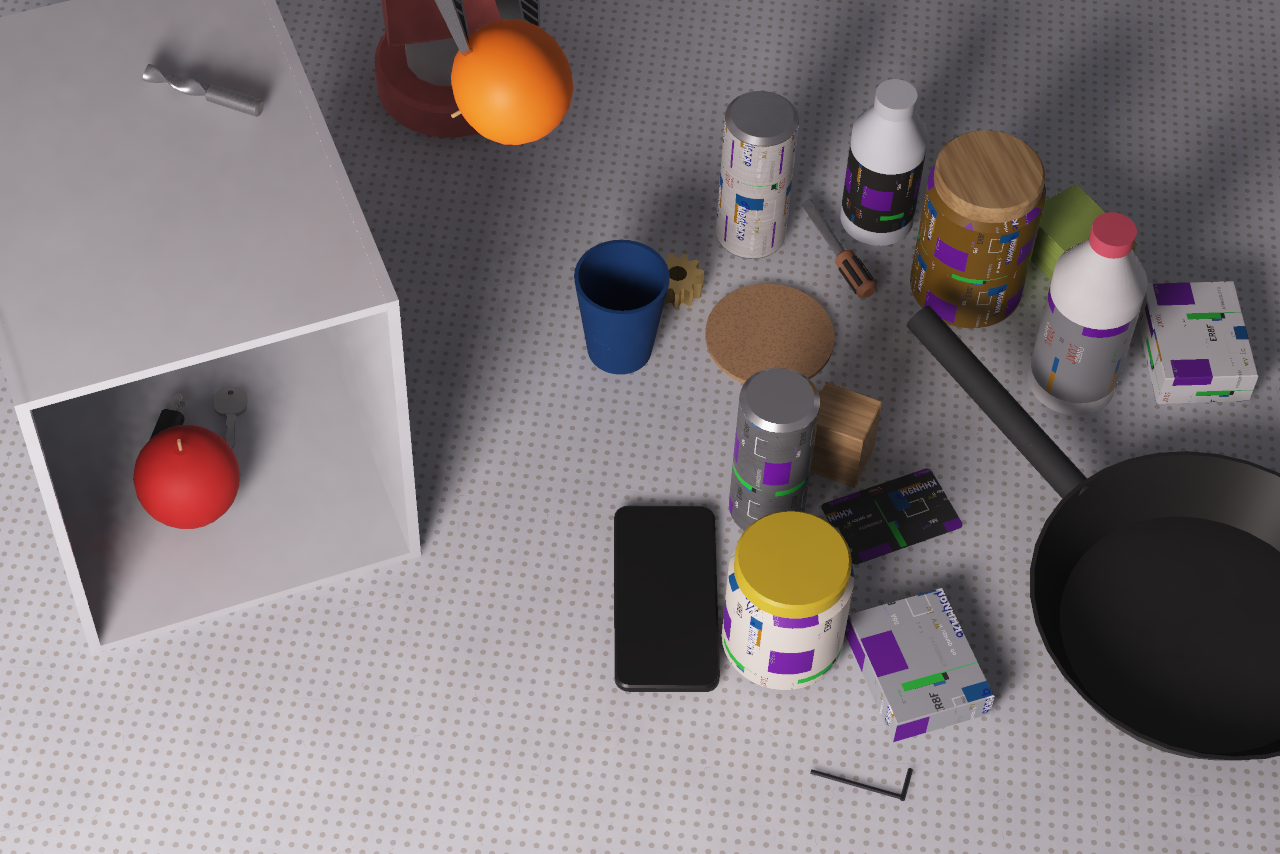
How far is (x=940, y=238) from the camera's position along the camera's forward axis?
68.45 inches

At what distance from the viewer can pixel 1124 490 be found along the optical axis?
5.550ft

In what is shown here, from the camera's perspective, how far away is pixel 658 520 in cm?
169.1

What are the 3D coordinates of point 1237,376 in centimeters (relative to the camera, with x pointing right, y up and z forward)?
(42.7, 3.6, 174.8)

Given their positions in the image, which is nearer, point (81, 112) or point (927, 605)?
point (81, 112)

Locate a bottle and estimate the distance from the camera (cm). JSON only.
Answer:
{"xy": [884, 167], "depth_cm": 177.9}

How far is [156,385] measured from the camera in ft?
5.735

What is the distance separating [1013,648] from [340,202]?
0.543m

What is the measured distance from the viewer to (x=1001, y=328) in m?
1.808

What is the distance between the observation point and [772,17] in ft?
6.524

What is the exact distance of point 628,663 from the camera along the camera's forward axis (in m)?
1.624

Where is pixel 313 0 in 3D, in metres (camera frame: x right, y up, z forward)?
(-0.265, 0.347, 1.986)

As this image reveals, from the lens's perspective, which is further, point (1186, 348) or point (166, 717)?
point (1186, 348)

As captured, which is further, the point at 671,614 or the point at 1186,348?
the point at 1186,348

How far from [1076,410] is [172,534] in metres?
0.645

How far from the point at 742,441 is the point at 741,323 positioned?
20.0cm

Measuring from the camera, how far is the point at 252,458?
1713 mm

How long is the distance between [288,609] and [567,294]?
33.2cm

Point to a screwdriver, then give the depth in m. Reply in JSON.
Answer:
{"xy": [843, 256], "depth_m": 1.823}
